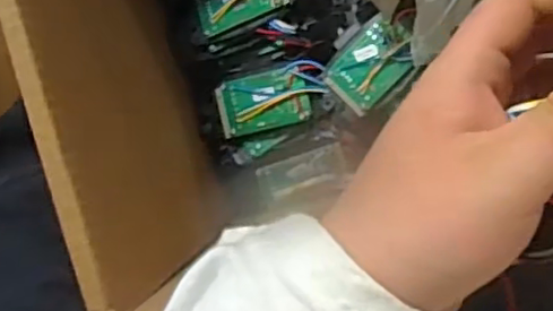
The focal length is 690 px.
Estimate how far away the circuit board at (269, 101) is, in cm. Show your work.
Edge pixels: (218, 113), (310, 90)
True size ≈ 8.6 cm
Size in pixels = sqrt((310 - 218)^2 + (113 - 90)^2) = 95 px
Depth = focal length * true size / size in pixels = 690 * 8.6 / 95 = 62.5 cm
